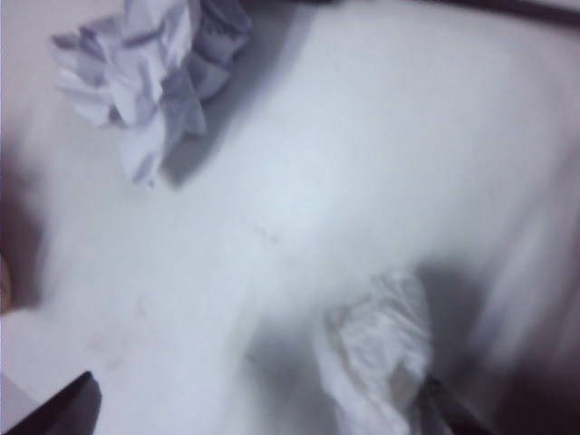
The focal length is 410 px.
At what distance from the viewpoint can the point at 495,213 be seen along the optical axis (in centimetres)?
12.1

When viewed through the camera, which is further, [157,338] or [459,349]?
[157,338]

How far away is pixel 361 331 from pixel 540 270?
54mm

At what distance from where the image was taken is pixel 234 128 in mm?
152

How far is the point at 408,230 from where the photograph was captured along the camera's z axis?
0.13 metres

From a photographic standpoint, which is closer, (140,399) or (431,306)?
(431,306)

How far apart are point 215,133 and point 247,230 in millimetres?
39

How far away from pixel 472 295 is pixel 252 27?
120 millimetres

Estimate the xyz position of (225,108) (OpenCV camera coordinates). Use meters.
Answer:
(-0.026, -0.040, 0.154)

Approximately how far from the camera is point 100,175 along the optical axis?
171mm

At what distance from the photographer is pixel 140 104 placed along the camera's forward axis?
12.4cm

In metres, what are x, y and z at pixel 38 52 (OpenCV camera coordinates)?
(-0.118, -0.075, 0.189)

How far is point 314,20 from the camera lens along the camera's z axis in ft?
0.48

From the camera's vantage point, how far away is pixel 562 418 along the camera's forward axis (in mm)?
111

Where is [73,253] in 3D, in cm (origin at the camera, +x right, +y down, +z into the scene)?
(-9.2, 1.5, 17.2)

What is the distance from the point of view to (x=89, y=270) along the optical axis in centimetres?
16.8

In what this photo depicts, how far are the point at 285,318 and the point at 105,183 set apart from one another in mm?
94

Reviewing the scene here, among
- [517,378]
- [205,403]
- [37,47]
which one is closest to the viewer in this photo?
[517,378]

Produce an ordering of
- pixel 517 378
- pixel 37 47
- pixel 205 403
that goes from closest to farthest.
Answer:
pixel 517 378
pixel 205 403
pixel 37 47

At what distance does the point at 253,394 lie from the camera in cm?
14.0

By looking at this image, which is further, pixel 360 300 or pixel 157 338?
pixel 157 338

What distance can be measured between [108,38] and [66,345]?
121mm
